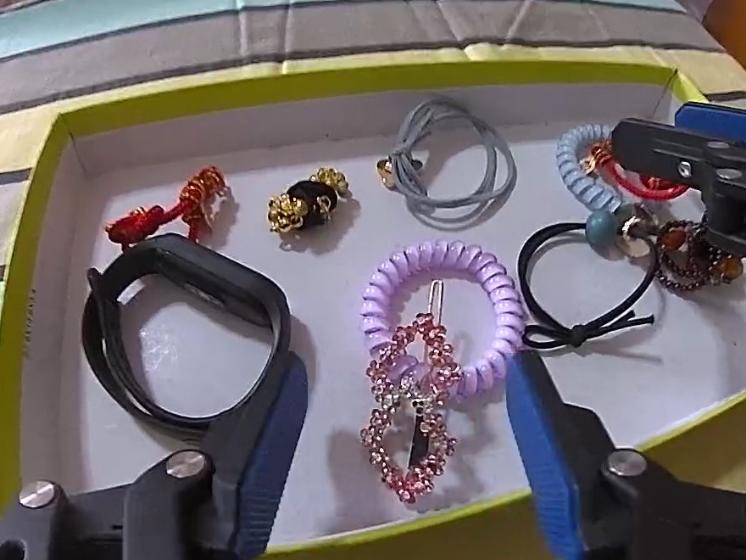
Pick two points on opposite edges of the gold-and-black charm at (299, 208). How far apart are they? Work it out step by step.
Real span ≈ 3.2 cm
Edge pixels: (269, 226), (348, 182)
Span in pixels = √((348 - 269)² + (226 - 182)²) = 90 px
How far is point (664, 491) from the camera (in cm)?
6.7
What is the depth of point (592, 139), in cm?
22.1
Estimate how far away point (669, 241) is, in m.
0.186
